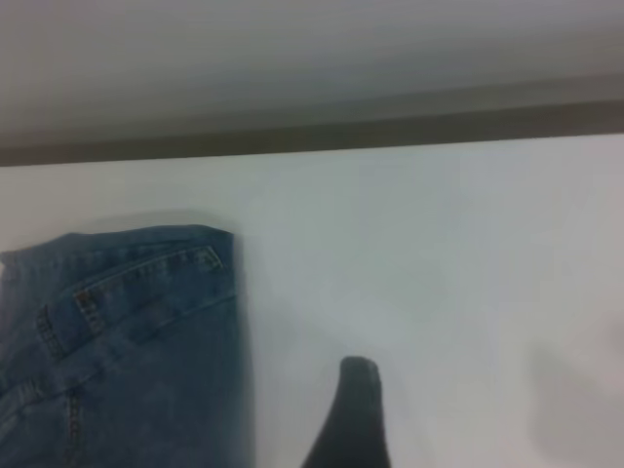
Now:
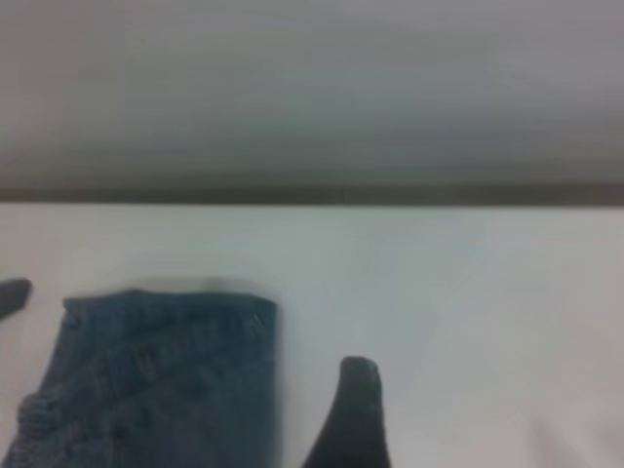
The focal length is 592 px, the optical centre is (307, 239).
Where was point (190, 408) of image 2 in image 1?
[145, 356]
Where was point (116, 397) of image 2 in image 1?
[64, 352]
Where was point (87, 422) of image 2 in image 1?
[37, 382]
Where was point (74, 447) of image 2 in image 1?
[27, 409]
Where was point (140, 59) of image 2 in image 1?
out of view
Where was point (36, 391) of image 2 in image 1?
out of view
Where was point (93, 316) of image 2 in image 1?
[28, 265]
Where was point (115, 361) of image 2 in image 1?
[58, 313]
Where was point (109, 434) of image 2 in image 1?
[62, 392]
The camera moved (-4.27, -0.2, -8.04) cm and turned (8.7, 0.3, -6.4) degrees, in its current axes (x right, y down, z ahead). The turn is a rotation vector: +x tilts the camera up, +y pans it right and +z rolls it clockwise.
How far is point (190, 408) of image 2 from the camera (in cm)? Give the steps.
Match in image 1: (145, 356)
Lens distortion: small
With the camera's turn undone = (145, 356) rotated by (-8.7, -0.3, 6.4) degrees = (117, 433)
Parallax in x = 117 - 190 = -73 px
Pixels from centre = 117 - 307 = -190 px
Depth = (focal length · move right - pixels from centre · move ahead) / parallax = (592 · (-4.27) - (-190) · (-8.04)) / (-73) = (-2527.84 - 1527.6) / (-73) = -4055.44 / (-73) = 55.6 cm
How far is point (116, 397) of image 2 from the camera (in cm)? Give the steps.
Match in image 1: (64, 352)
Lens distortion: small
With the camera's turn undone = (64, 352) rotated by (-8.7, -0.3, 6.4) degrees = (34, 419)
Parallax in x = 34 - 116 = -82 px
Pixels from centre = 34 - 307 = -273 px
Depth = (focal length · move right - pixels from centre · move ahead) / parallax = (592 · (-4.27) - (-273) · (-8.04)) / (-82) = (-2527.84 - 2194.92) / (-82) = -4722.76 / (-82) = 57.6 cm
